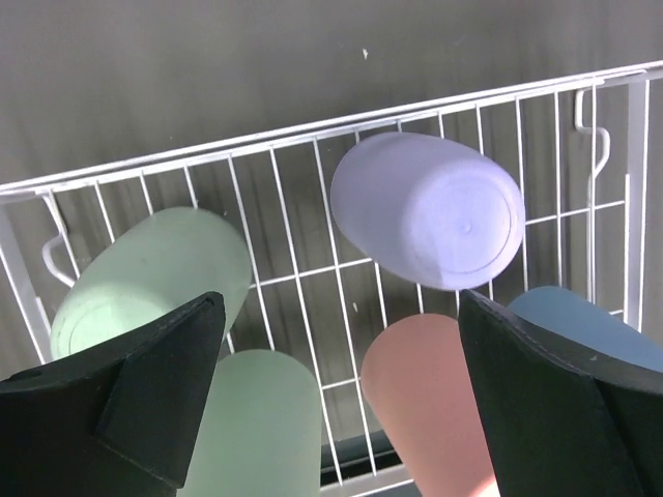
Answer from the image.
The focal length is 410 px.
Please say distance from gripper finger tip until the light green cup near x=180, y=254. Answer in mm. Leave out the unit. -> 75
